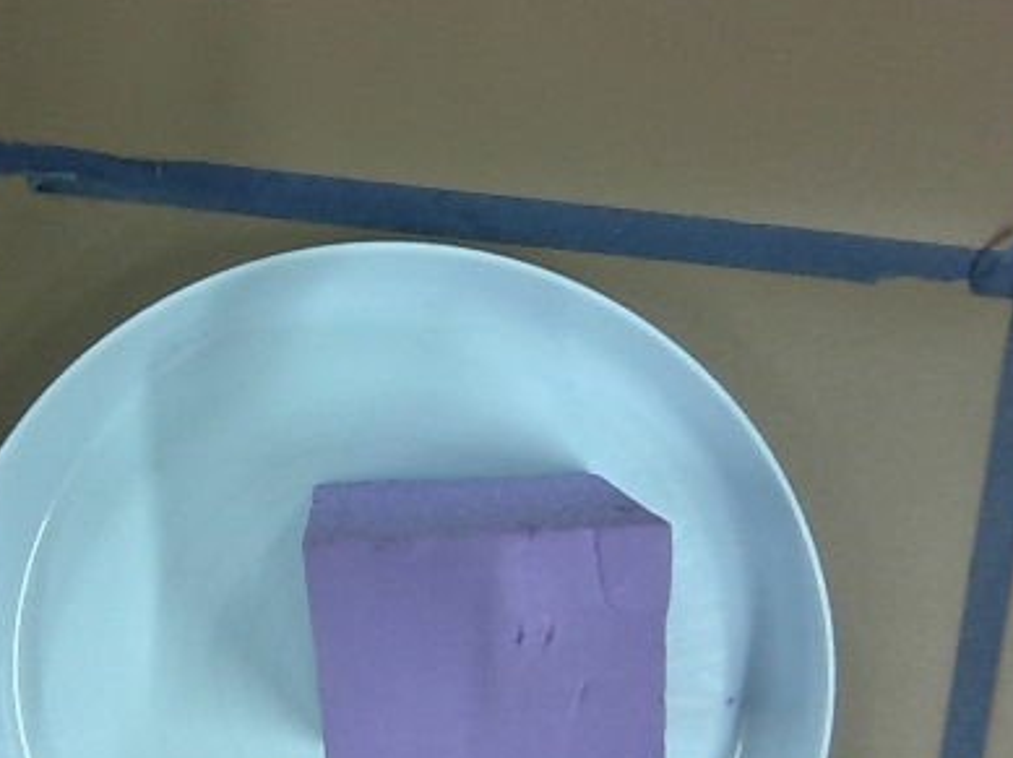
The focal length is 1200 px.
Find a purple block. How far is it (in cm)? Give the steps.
Position in the image: (493, 678)
Edge pixels: (316, 677), (668, 666)
Apparent span = √((668 - 316)² + (677 - 666)²) = 352 px
Physical span ≈ 6.1 cm
Distance = focal length × physical span / apparent span = 1200 × 6.1 / 352 = 20.8 cm
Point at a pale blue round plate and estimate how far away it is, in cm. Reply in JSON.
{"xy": [141, 603], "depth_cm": 26.5}
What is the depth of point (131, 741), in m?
0.27
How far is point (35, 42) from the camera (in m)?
0.25
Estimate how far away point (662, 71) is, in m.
0.26
